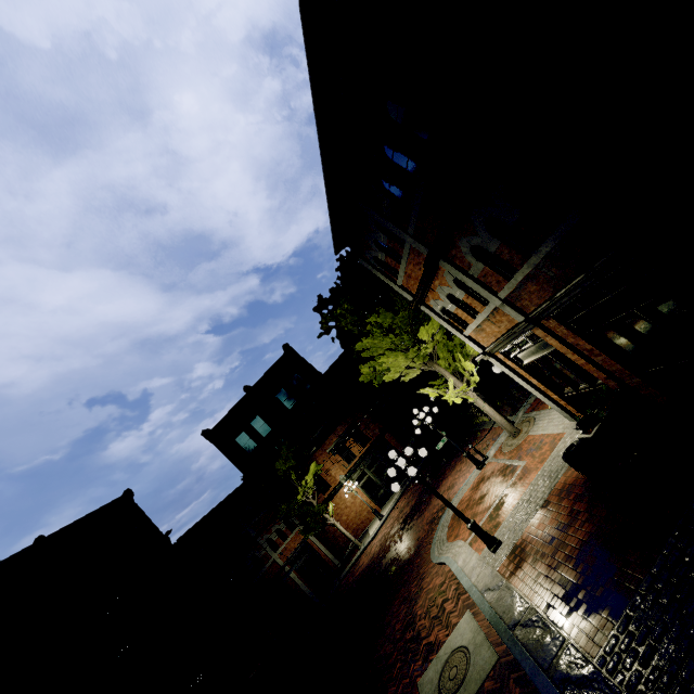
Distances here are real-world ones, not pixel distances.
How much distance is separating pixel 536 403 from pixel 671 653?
1135cm

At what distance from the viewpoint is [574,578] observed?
637 cm

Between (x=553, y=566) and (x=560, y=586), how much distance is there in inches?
21.1

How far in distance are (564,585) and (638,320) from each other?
5.19 metres

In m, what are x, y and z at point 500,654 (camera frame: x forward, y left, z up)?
(6.76, -2.99, -5.99)

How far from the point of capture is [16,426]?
78688mm

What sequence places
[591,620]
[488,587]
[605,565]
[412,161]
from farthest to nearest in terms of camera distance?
[488,587]
[412,161]
[605,565]
[591,620]

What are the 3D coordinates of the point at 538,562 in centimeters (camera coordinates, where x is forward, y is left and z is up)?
(752, -415, -466)

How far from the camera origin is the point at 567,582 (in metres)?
6.44

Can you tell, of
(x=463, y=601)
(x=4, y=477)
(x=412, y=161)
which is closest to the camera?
(x=412, y=161)

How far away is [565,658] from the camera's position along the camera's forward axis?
536 centimetres

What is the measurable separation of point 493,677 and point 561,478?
4.71 meters

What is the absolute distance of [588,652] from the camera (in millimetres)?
5160

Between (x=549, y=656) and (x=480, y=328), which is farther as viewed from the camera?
(x=480, y=328)

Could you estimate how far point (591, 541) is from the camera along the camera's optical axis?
21.8 ft

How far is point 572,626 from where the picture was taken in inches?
225

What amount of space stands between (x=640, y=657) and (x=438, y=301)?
8.60 m

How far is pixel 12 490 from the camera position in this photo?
7312 centimetres

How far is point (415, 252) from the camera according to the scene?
977cm

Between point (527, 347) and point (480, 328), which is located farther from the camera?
point (480, 328)

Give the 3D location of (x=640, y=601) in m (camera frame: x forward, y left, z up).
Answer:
(5.01, -4.23, -3.67)

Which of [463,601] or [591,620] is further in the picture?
[463,601]

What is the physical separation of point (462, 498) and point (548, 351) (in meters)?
8.20
